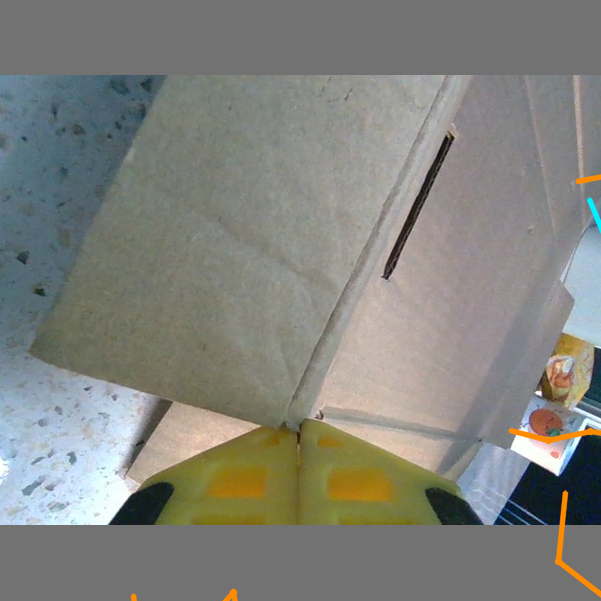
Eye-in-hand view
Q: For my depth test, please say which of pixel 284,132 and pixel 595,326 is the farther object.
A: Pixel 595,326.
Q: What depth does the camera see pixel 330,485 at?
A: Approx. 2.7 inches.
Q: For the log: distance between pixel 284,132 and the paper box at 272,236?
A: Approx. 0.8 inches.
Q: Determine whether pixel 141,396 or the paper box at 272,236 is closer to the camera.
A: The paper box at 272,236.
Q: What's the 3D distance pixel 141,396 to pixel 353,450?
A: Approx. 2.7 inches.
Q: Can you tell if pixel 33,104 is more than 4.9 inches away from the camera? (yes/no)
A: No.
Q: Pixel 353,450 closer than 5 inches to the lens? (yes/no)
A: Yes.
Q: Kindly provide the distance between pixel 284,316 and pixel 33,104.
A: Approx. 2.6 inches.
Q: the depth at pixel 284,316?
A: Approx. 3.5 inches.
